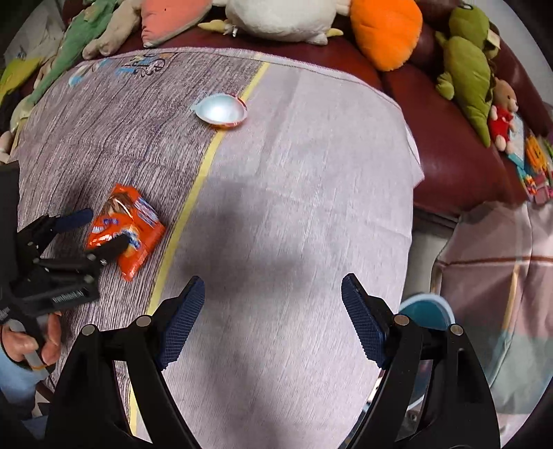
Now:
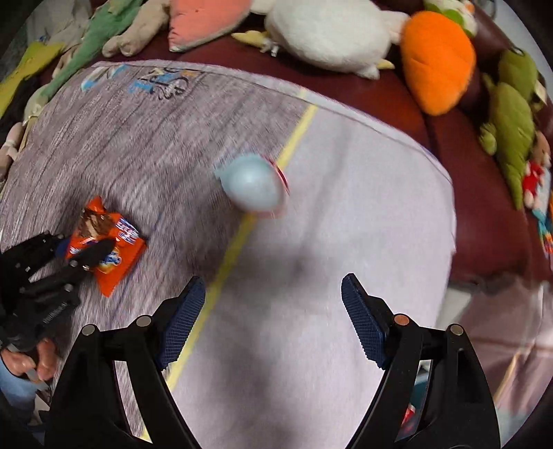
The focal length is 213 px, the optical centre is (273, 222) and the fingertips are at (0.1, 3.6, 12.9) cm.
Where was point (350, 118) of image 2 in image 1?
[297, 68]
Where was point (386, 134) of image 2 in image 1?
[330, 75]
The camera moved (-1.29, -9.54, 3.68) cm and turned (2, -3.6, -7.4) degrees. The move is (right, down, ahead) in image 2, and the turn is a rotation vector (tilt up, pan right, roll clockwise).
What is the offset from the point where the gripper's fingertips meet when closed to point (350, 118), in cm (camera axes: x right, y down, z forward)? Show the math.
In image 1: (297, 68)
Lens distortion: too large to triangulate
Estimated depth ≈ 24.5 cm
Right of the camera ≈ 10.2 cm
Down from the camera ≈ -13.8 cm
From the fingertips = (right, down, depth) - fingertips = (10.2, -13.8, 24.5) - (0.1, 3.6, 12.9) = (10.1, -17.4, 11.6) cm
Between the fingers? no
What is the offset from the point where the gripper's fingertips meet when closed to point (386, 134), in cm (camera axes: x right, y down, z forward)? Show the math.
In image 1: (330, 75)
Lens distortion: too large to triangulate
Estimated depth ≈ 24.0 cm
Right of the camera ≈ 15.3 cm
Down from the camera ≈ -11.9 cm
From the fingertips = (right, down, depth) - fingertips = (15.3, -11.9, 24.0) - (0.1, 3.6, 12.9) = (15.2, -15.5, 11.1) cm
Between the fingers? no
